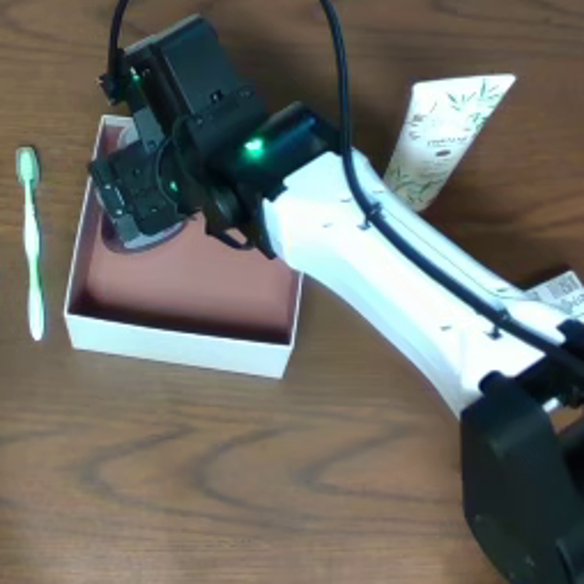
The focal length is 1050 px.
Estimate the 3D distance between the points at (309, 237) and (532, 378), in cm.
14.7
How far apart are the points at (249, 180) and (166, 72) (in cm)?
10.7
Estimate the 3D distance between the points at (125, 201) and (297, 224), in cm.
23.8
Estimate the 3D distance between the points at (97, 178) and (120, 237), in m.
0.05
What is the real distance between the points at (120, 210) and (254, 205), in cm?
20.6
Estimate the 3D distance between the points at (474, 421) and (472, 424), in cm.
0.3
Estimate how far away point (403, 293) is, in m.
0.53
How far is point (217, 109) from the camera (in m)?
0.65
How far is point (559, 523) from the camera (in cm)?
48.1
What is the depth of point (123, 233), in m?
0.80
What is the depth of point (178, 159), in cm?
72.4
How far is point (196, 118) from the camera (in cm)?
65.0
